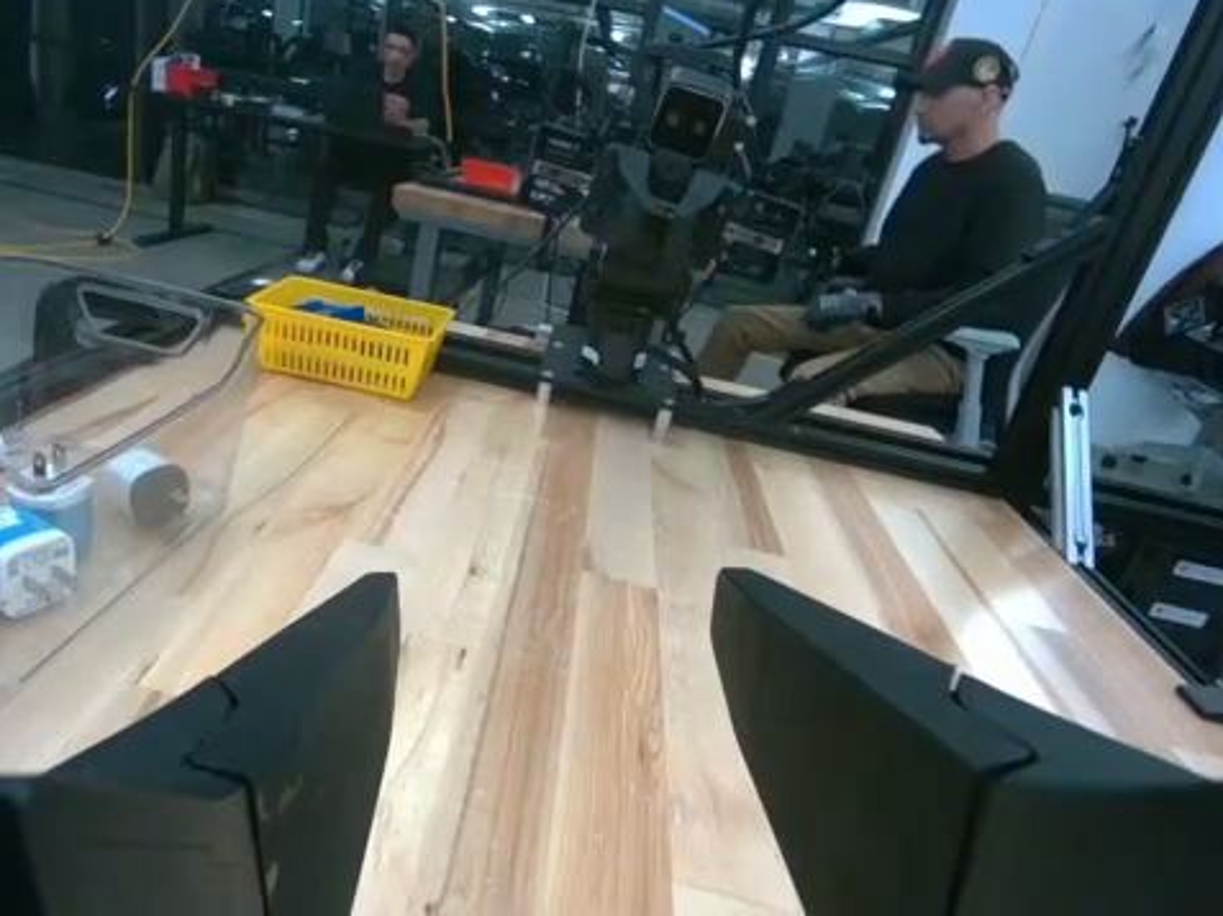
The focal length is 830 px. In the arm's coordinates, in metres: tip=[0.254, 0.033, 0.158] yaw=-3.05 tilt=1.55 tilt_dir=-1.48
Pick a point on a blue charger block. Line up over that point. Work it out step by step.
Blue charger block: at (16, 552)
Where the gripper would land: below the image
Gap right in the image ~ -0.182 m
Gap up in the image ~ 0.202 m
Image right, in the arm's axes = (cos(yaw), sin(yaw)) = (cos(-3.05), sin(-3.05)) = (-0.996, -0.091)
Image up, in the arm's axes = (-sin(yaw), cos(yaw)) = (0.091, -0.996)
Move = gap right * image right + gap up * image up = -0.182 * (-0.996, -0.091) + 0.202 * (0.091, -0.996) = (0.200, -0.185) m
New position = tip + move = (0.254, 0.033) + (0.200, -0.185) = (0.454, -0.152) m
Length of the move = sqrt(0.200**2 + (-0.185)**2) = 0.272 m
Lined up before the move (within 0.02 m)? 0.272 >= 0.02, so no
